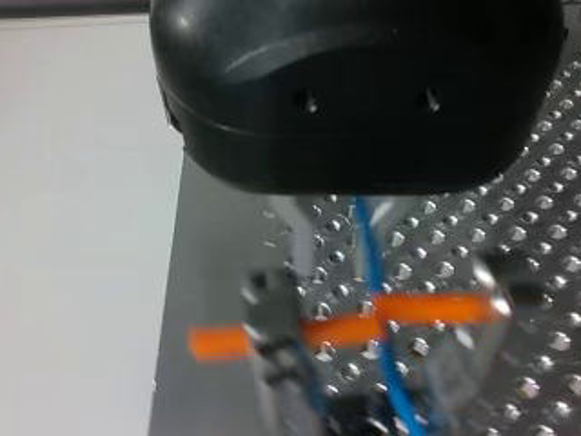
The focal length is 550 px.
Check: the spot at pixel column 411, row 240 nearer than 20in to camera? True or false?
True
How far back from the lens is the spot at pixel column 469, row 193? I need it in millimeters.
I'd estimate 293mm.
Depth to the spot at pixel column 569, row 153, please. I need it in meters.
I'd estimate 0.311m.
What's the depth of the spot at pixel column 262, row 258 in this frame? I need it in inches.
Approximately 10.6in.
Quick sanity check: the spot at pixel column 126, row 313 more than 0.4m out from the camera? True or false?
False
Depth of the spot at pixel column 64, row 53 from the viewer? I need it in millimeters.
I'd estimate 445mm.
